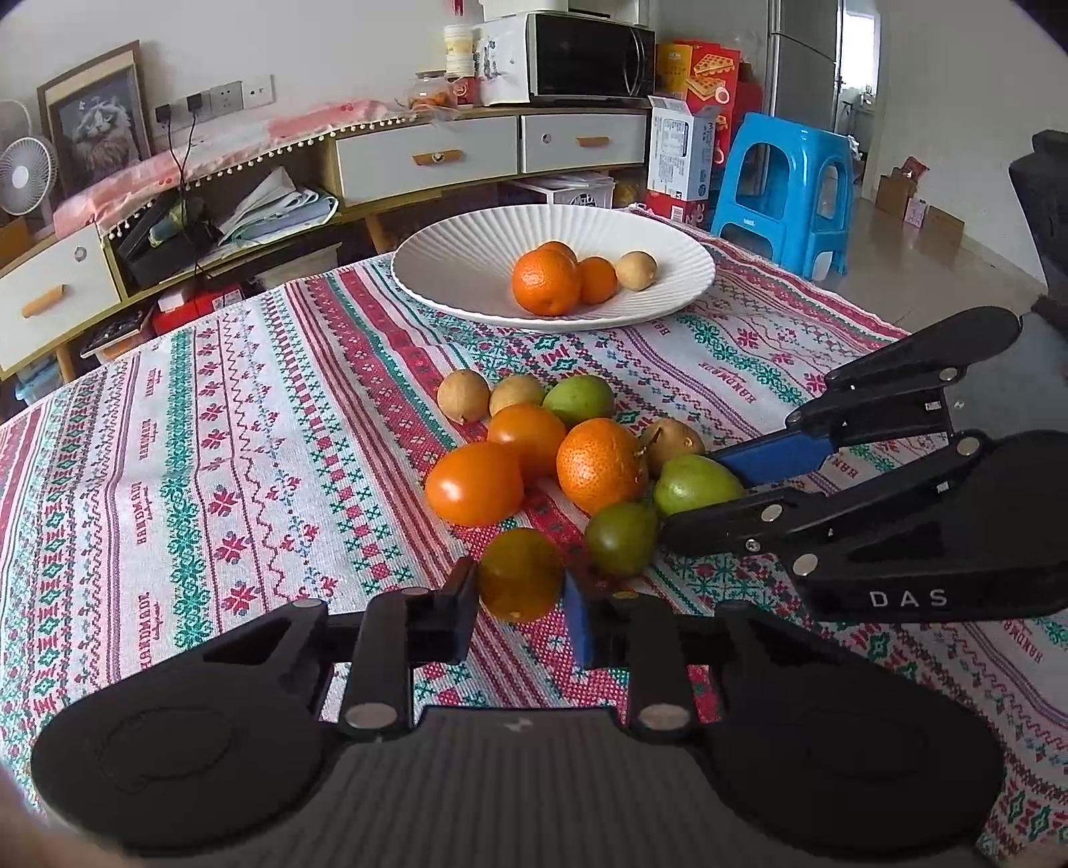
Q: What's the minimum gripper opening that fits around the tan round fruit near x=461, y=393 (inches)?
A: 1.0 inches
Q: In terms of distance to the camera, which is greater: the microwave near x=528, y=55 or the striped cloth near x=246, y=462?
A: The microwave
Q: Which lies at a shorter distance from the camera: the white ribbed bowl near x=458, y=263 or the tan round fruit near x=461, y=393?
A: The tan round fruit
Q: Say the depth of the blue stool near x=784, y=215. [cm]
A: 112.0 centimeters
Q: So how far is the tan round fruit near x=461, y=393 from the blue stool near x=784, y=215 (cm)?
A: 133.7 centimeters
